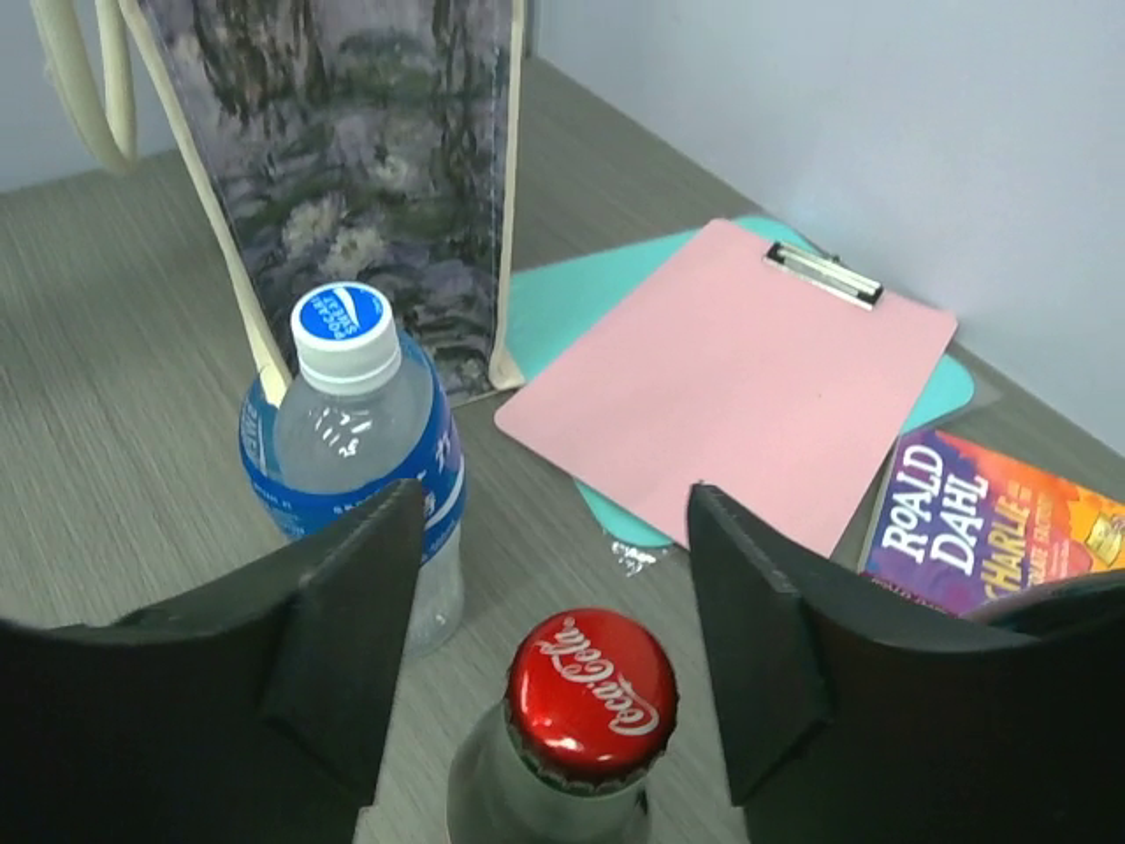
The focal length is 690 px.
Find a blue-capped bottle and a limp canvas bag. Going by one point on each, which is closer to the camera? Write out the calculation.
Blue-capped bottle: at (364, 421), depth ≈ 21.6 cm
Limp canvas bag: at (345, 127), depth ≈ 31.3 cm
Comparison: 21.6 < 31.3
Closer: blue-capped bottle
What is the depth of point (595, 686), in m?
0.105
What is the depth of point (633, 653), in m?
0.109
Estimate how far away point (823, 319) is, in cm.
52.7
